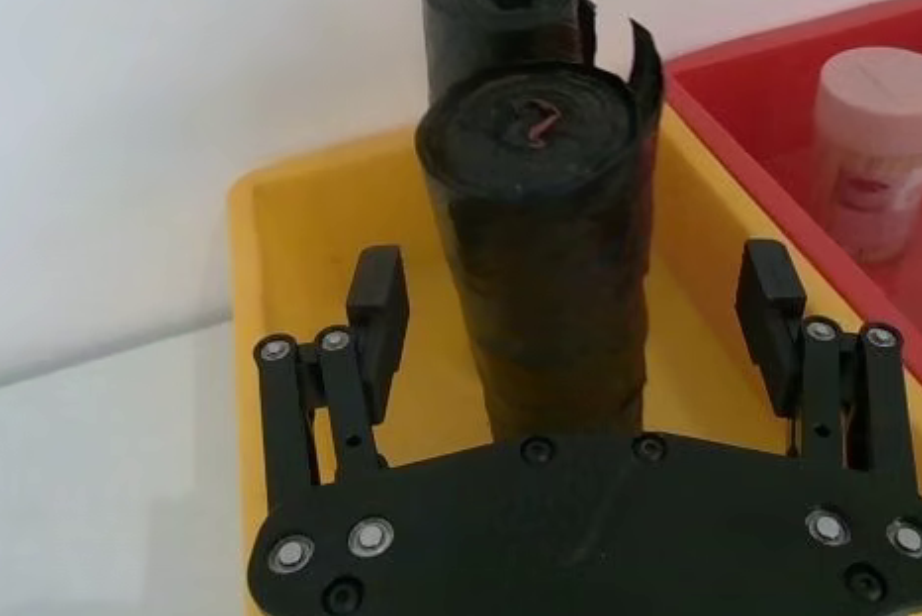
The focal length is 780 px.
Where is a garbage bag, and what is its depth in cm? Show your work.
Pixel: (541, 262)
Endpoints: (443, 239), (649, 226)
Apparent size = sqrt((649 - 443)**2 + (239 - 226)**2) = 206 px
Real size ~ 4.2 cm
Depth = focal length * real size / apparent size = 780 * 4.2 / 206 = 15.9 cm
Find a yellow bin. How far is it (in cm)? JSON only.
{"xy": [295, 240], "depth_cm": 31.8}
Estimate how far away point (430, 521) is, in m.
0.104
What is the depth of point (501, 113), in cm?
15.9
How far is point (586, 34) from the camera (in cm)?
22.2
